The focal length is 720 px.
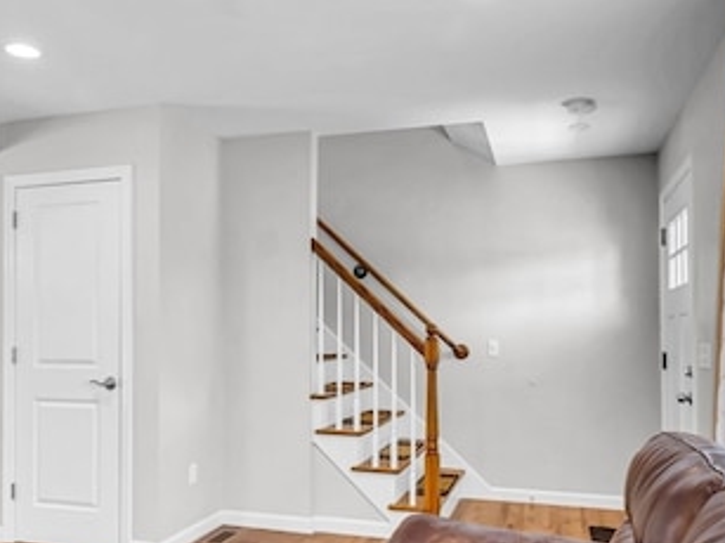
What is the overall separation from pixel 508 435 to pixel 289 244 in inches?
87.4

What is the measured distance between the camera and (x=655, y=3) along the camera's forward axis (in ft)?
9.03

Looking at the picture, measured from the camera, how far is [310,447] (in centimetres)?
421

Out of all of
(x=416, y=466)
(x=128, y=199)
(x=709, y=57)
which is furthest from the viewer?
(x=416, y=466)

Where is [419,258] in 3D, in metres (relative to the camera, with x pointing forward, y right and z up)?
(5.49, 0.42, 0.09)

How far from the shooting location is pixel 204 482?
413cm

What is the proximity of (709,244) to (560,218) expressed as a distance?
207 cm

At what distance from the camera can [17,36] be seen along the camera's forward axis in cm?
296

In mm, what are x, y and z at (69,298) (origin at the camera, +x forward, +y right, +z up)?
(3940, -1636, -157)

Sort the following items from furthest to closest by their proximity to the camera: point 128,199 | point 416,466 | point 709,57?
point 416,466 > point 128,199 > point 709,57

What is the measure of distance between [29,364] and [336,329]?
2.22 meters

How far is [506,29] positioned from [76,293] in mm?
2606

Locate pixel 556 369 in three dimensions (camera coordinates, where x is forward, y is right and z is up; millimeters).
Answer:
(5182, 1382, -713)

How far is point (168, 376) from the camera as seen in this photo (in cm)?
379

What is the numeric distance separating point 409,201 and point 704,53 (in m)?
2.60

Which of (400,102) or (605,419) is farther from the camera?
(605,419)

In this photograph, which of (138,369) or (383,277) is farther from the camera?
(383,277)

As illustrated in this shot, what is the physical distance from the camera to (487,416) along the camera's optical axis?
208 inches

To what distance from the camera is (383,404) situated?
5.41 m

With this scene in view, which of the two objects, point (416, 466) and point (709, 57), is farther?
point (416, 466)

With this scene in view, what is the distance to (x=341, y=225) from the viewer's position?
18.7 feet

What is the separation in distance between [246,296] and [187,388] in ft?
2.32

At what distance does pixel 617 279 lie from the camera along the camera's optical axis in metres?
5.11
